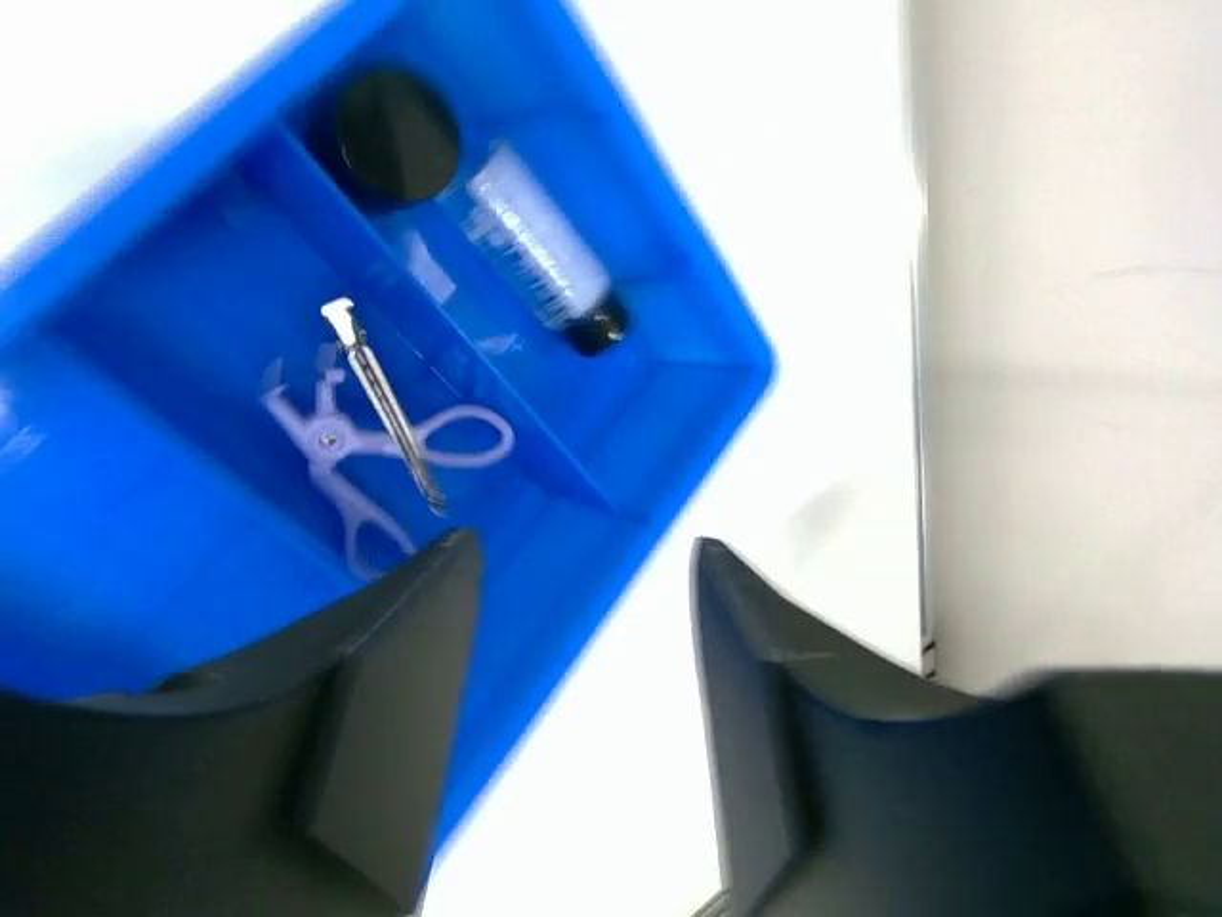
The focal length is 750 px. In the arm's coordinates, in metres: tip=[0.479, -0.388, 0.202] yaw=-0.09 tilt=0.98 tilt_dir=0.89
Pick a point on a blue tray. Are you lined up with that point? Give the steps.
Blue tray: pixel (167, 530)
Where the gripper would land if lowered vertically: (322, 468)
Offset right in the picture ≈ -0.047 m
Offset up in the picture ≈ -0.019 m
Picture right, in the arm's axes = (cos(yaw), sin(yaw)) = (cos(-0.09), sin(-0.09)) = (0.996, -0.090)
Picture up, in the arm's axes = (-sin(yaw), cos(yaw)) = (0.090, 0.996)
Move = offset right × picture right + offset up × picture up = -0.047 × (0.996, -0.090) + (-0.019) × (0.090, 0.996) = (-0.049, -0.015) m
Target = tip + move = (0.479, -0.388) + (-0.049, -0.015) = (0.430, -0.403) m
Length of the move = √((-0.049)² + (-0.015)²) = 0.051 m
Lined up (within 0.02 m)? 0.051 ≥ 0.02, so no
